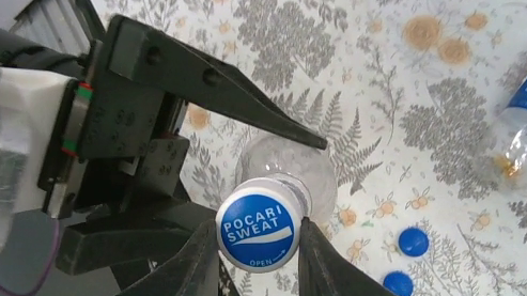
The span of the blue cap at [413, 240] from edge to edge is 2.9 centimetres.
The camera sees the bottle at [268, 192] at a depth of 13.7 centimetres.
